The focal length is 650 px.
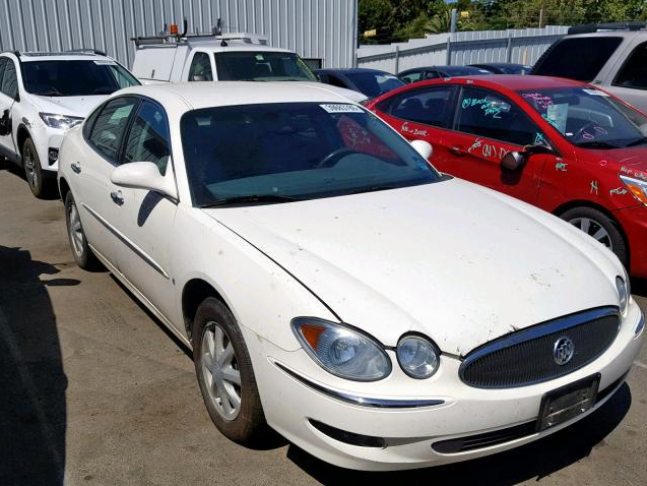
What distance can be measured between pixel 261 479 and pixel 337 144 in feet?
6.36

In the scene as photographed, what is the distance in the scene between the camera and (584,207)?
15.8 ft

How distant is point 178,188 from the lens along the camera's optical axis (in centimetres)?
324

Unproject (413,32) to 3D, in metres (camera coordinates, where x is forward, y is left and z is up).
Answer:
(43.84, -6.12, 14.28)

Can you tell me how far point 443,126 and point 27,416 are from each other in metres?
4.19

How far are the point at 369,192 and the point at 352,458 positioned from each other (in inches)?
60.8

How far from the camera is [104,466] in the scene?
285 cm

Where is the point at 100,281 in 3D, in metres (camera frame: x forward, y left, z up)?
(5.02, 1.73, -0.30)

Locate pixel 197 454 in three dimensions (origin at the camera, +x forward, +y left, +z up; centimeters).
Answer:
(292, 57, -95)

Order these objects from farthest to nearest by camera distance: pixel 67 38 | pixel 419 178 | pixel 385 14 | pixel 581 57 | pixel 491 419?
pixel 385 14 → pixel 67 38 → pixel 581 57 → pixel 419 178 → pixel 491 419

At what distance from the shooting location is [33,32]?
14614 millimetres

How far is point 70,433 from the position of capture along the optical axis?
3077 millimetres

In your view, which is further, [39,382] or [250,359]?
[39,382]

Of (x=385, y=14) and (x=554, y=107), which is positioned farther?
(x=385, y=14)

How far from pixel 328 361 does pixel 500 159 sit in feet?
11.5

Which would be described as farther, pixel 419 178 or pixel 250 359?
pixel 419 178

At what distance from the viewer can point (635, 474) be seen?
280cm

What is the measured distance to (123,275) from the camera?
4114 mm

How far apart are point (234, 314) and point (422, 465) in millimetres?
951

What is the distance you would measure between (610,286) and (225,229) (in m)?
1.72

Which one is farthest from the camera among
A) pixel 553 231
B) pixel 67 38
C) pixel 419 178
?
pixel 67 38

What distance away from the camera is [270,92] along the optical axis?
12.9 feet

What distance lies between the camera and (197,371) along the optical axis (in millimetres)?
3202
